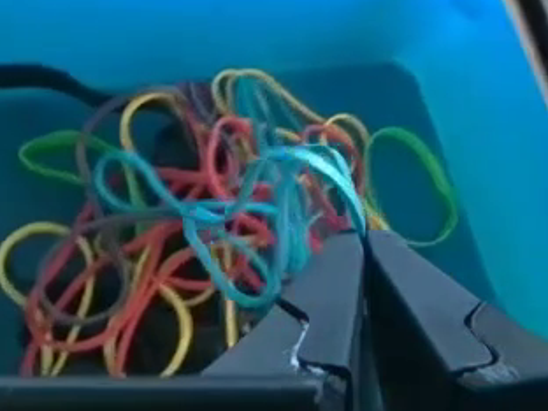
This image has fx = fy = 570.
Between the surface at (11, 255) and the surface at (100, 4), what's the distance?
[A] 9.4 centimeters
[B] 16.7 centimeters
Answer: A
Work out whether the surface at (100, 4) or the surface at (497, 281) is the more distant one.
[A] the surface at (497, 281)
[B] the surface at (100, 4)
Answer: A
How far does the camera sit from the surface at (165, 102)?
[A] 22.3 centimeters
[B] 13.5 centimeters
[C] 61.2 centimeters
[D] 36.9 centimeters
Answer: A
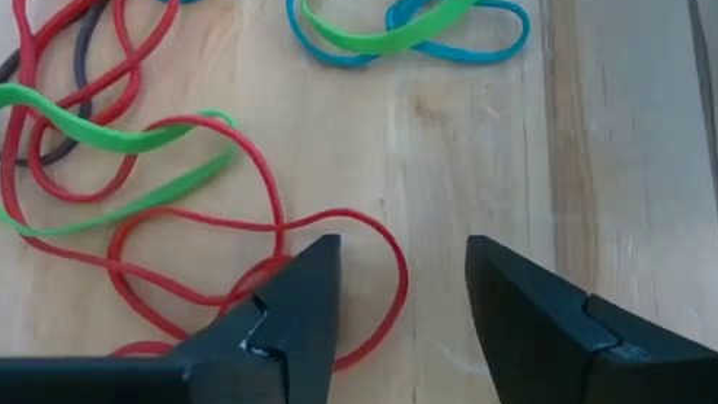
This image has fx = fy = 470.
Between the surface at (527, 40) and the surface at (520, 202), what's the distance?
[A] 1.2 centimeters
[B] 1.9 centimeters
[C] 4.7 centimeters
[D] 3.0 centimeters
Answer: C
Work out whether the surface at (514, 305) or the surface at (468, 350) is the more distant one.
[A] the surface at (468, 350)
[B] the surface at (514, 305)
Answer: A
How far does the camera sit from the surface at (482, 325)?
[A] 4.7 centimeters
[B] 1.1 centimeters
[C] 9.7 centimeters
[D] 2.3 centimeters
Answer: C
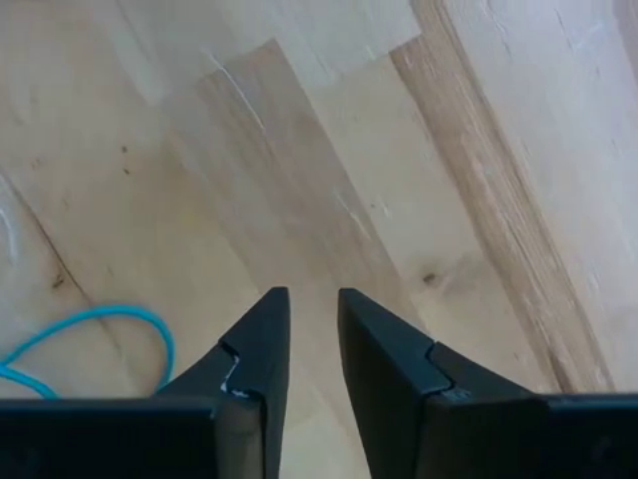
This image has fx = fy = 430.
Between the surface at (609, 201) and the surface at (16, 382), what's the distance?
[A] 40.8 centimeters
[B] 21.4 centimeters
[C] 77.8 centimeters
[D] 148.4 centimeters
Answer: B
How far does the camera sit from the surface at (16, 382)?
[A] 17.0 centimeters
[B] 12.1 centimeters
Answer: B
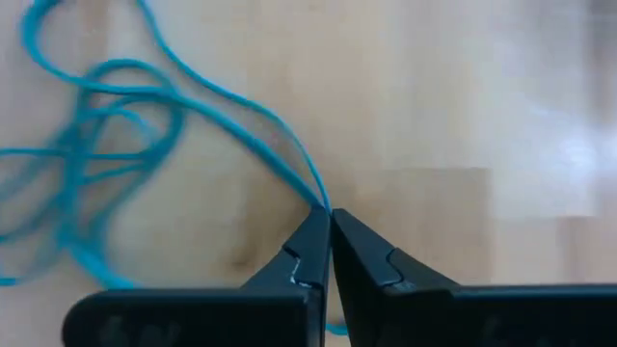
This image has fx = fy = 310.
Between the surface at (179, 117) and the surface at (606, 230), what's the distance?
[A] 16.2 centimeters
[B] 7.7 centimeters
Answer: A
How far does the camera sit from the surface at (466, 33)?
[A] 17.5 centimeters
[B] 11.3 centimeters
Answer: B
